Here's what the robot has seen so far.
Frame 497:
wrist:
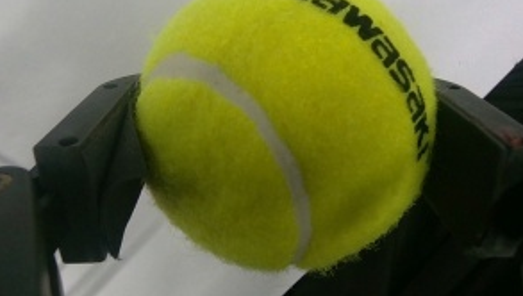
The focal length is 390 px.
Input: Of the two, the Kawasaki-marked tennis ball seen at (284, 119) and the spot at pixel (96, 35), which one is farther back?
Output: spot at pixel (96, 35)
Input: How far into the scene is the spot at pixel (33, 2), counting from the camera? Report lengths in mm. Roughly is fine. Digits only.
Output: 157
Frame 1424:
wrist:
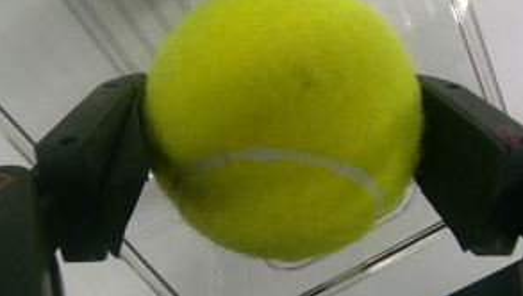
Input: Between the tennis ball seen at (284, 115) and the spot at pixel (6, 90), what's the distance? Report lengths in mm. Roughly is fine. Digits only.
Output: 132
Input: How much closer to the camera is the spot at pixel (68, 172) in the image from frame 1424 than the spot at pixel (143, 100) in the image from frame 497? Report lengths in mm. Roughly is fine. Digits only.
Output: 21
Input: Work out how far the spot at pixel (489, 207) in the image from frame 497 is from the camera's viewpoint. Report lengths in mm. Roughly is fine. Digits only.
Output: 81
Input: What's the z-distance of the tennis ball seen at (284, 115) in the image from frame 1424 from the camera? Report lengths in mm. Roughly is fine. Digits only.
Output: 84
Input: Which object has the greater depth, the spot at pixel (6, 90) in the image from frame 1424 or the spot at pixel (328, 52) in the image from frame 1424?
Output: spot at pixel (6, 90) in the image from frame 1424
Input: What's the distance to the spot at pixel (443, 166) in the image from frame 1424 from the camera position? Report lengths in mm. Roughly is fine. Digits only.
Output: 94
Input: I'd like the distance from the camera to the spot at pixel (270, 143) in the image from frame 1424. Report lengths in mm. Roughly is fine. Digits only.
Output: 86
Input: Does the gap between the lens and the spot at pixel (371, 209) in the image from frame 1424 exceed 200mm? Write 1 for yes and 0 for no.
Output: 0
